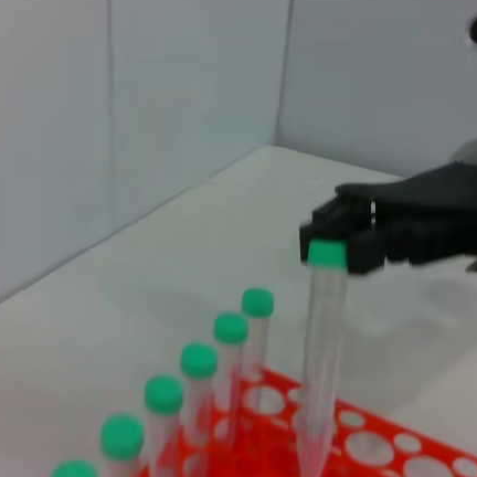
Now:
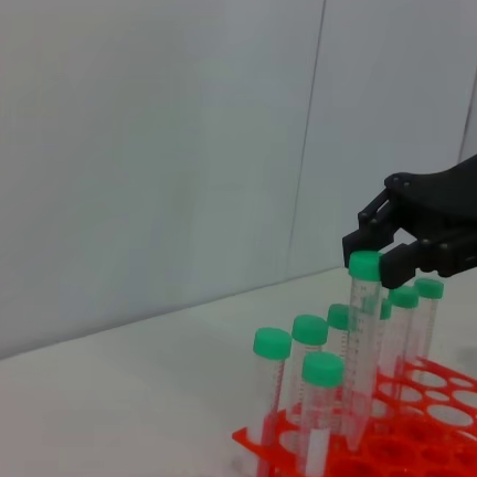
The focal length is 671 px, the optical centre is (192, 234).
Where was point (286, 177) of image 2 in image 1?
[96, 124]
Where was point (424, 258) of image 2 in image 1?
moved
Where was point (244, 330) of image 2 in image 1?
[69, 324]
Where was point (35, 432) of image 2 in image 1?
out of view
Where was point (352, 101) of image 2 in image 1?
[162, 16]
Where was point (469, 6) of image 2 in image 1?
out of view
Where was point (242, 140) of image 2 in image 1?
[32, 98]
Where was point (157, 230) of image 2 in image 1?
out of view
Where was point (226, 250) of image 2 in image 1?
[37, 224]
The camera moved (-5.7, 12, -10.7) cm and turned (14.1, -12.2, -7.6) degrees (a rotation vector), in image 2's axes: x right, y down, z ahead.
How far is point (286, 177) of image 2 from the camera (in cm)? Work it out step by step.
Same point in image 1: (96, 124)
Lens distortion: small
Without the rotation = (96, 124) rotated by (-14.1, 12.2, 7.6) degrees = (244, 288)
Parallax in y = 288 − 177 = 111 px
Pixels from centre = 288 − 234 = 54 px
Depth = (focal length × move down − pixels from centre × move ahead) / parallax = (671 × 12 − 54 × (-10.7)) / 111 = (8052 − (-577.8)) / 111 = 8629.8 / 111 = 77.7 cm
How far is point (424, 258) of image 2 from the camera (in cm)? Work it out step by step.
Same point in image 1: it moved, so can't triangulate
Depth by eye ≈ 38.8 cm
